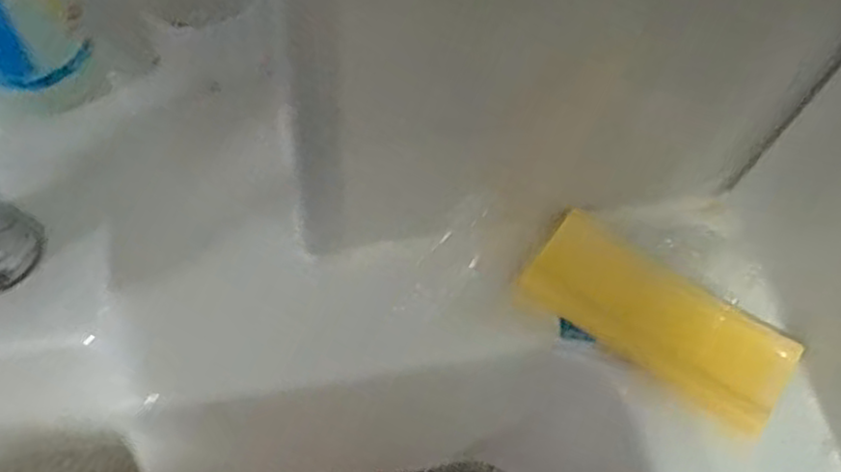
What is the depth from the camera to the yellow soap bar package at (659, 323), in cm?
35.9
